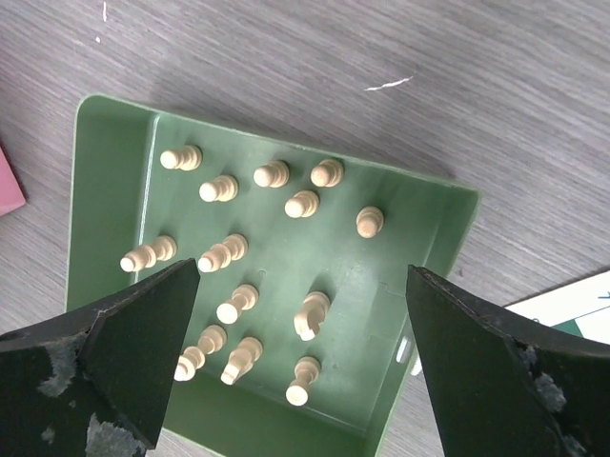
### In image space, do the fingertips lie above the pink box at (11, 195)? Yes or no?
No.

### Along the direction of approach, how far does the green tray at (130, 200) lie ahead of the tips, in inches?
3.4 in forward.

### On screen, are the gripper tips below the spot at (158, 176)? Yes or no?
Yes.

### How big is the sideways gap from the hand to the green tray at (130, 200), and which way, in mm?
Roughly 112 mm to the left for the green tray at (130, 200).

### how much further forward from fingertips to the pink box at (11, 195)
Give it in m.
Close to 0.109 m.

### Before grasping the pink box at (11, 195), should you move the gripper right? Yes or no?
no

